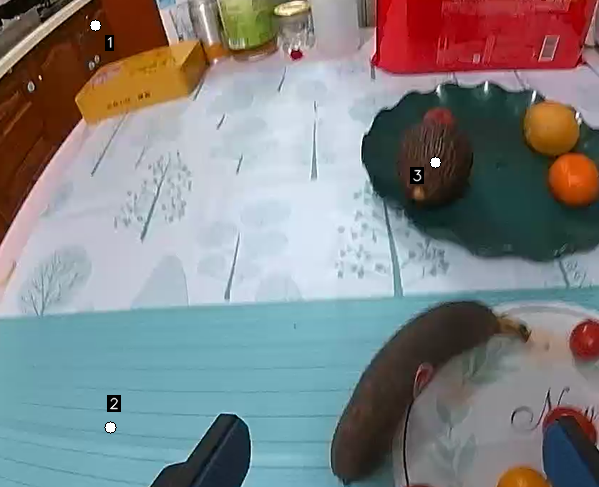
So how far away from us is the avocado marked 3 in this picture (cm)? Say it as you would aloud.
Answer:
Thirty-one centimetres.
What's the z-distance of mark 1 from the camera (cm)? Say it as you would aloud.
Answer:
One hundred sixty-five centimetres.
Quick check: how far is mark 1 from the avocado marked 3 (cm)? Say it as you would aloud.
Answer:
One hundred ninety-three centimetres.
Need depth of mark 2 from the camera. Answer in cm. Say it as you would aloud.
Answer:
Twenty-eight centimetres.
